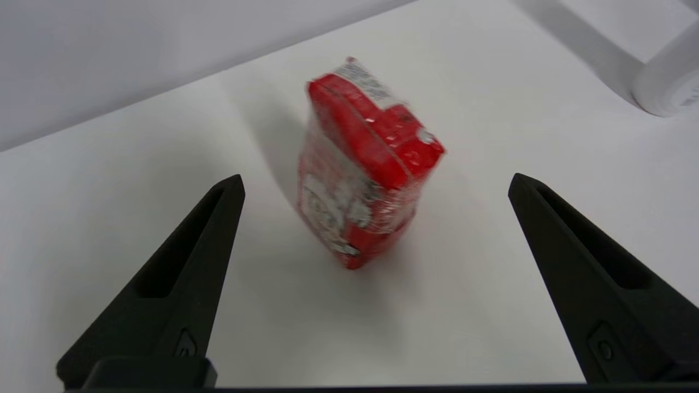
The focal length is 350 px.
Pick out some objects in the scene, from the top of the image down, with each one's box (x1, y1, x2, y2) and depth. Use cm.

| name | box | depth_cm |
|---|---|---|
| white bottle | [632, 22, 699, 117] | 23.5 |
| red plastic package | [298, 58, 445, 269] | 11.3 |

